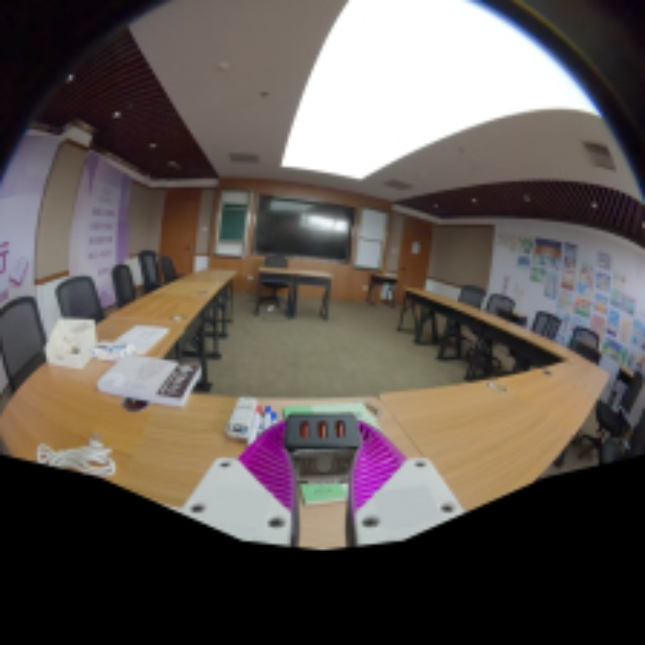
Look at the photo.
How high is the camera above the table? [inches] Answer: The camera is at 15 inches.
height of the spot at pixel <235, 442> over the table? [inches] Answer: It's 0 inches up.
